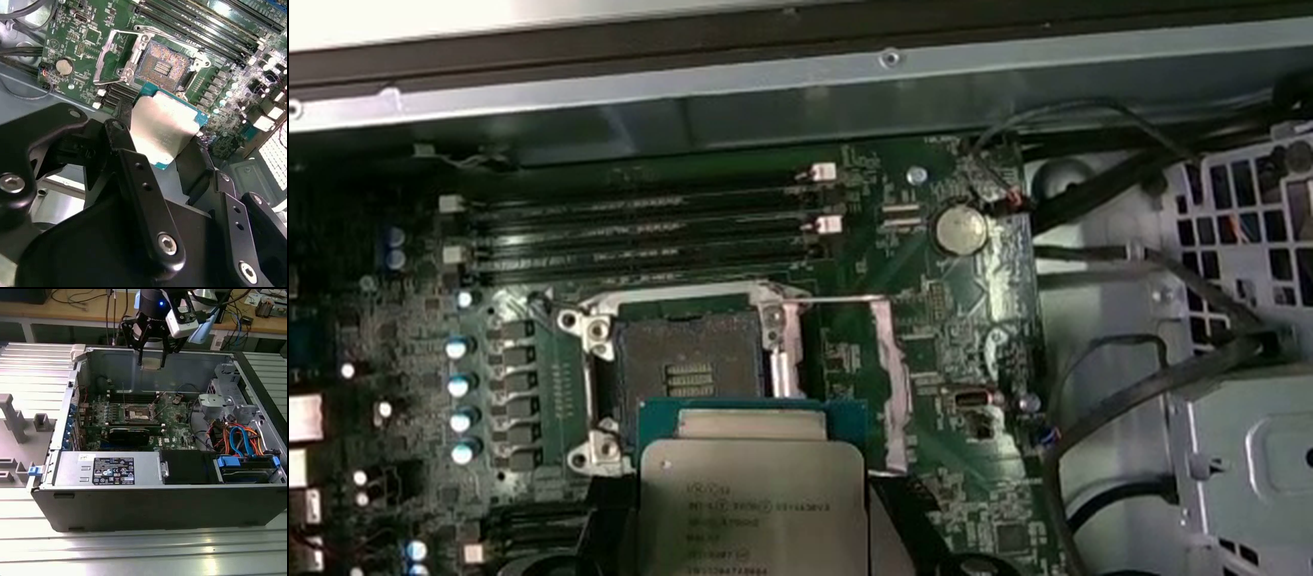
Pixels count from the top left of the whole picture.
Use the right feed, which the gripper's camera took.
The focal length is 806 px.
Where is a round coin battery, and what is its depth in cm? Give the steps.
Pixel: (961, 229)
Opposite edges: (929, 229), (989, 229)
Size in pixels = 989 - 929 = 60 px
Actual size ≈ 2.4 cm
Distance from the camera = focal length · actual size / size in pixels = 806 · 2.4 / 60 = 32.2 cm
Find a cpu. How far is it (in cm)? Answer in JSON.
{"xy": [750, 543], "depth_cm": 14.6}
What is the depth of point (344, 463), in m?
0.321
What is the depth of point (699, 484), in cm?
14.7
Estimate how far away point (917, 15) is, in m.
0.183
